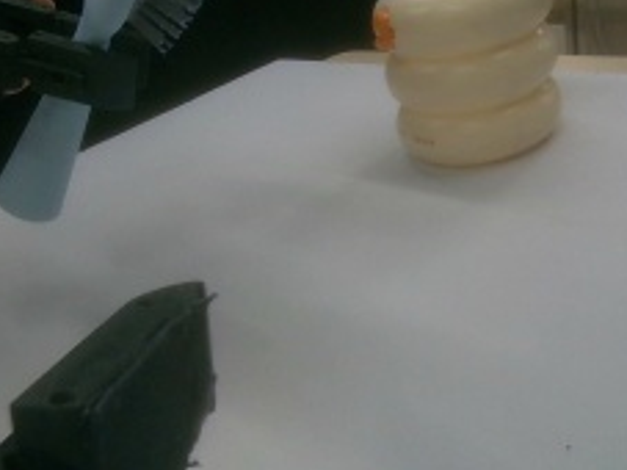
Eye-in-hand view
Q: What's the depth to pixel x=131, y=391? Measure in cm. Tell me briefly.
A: From the viewpoint of this photo, pixel x=131, y=391 is 7 cm away.
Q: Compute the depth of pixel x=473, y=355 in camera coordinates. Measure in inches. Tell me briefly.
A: Relative to the camera, pixel x=473, y=355 sits at a depth of 9 in.
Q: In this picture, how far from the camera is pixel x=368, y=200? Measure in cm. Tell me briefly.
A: The z-distance from the camera to pixel x=368, y=200 is 36 cm.
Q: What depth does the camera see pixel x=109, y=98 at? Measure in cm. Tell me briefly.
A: Pixel x=109, y=98 lies at roughly 27 cm from the camera.
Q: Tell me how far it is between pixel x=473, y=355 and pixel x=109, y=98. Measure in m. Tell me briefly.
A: A straight line from pixel x=473, y=355 to pixel x=109, y=98 would be 0.18 m long.
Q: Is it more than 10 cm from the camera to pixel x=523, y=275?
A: Yes.
